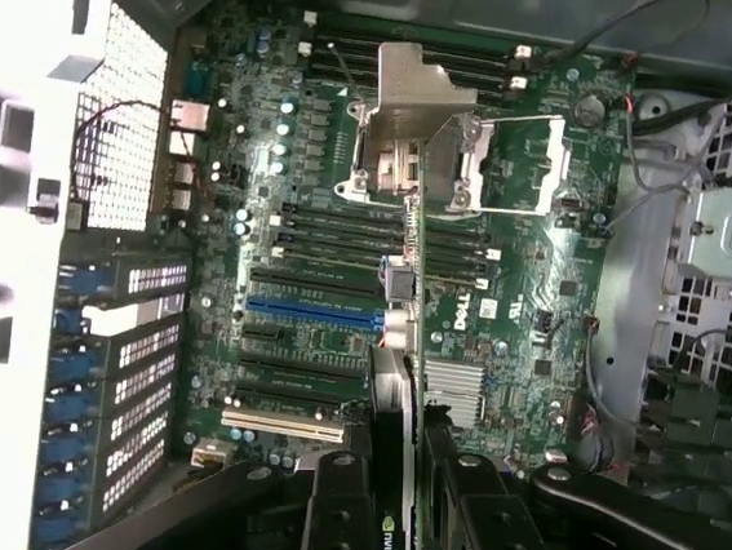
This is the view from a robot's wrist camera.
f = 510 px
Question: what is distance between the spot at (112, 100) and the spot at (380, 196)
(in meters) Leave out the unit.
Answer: 0.172

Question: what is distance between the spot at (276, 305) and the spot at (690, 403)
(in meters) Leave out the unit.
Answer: 0.261

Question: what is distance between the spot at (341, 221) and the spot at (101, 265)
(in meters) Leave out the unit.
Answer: 0.157

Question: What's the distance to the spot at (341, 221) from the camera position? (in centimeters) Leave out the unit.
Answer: 35.3

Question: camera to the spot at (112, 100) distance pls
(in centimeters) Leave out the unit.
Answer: 25.8

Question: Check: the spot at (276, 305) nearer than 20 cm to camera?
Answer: No

